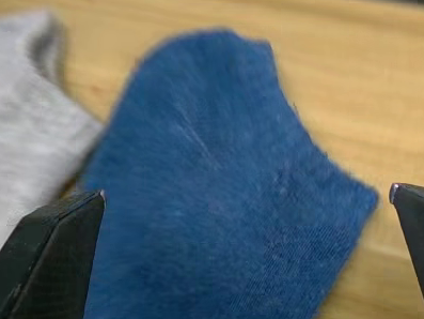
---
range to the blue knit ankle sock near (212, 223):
13.0 cm
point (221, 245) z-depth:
12.7 cm
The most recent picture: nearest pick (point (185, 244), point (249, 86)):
point (185, 244)
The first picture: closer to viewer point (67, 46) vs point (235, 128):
point (235, 128)
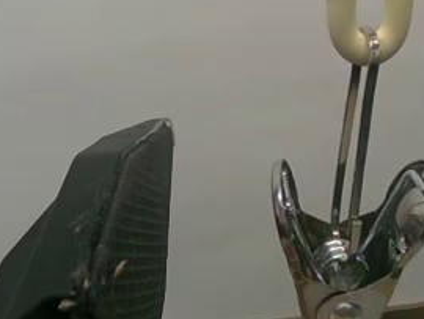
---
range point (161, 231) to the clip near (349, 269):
5.8 cm
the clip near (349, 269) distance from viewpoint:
13.8 cm
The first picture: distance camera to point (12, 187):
14.1 cm
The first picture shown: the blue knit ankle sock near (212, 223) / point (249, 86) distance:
5.3 cm
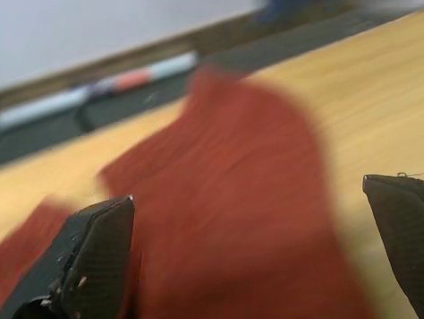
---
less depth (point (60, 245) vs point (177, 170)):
point (60, 245)
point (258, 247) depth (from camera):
13.8 cm
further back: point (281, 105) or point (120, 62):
point (120, 62)
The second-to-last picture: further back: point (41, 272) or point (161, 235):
point (161, 235)
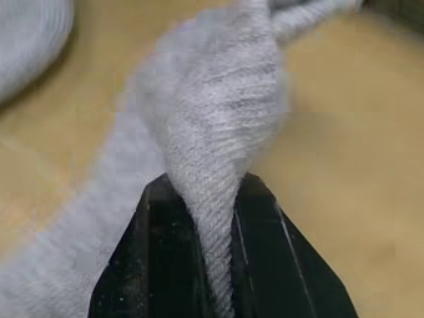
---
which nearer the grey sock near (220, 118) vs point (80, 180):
the grey sock near (220, 118)
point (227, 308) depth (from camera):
7.1 cm
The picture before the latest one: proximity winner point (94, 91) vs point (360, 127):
point (360, 127)
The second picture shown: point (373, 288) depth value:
14.1 cm
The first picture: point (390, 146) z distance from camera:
13.7 cm
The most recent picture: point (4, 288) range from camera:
10.3 cm
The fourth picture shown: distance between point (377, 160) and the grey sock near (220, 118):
8.0 cm
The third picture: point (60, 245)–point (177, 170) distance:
9.6 cm
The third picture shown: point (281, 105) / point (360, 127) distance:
3.8 cm
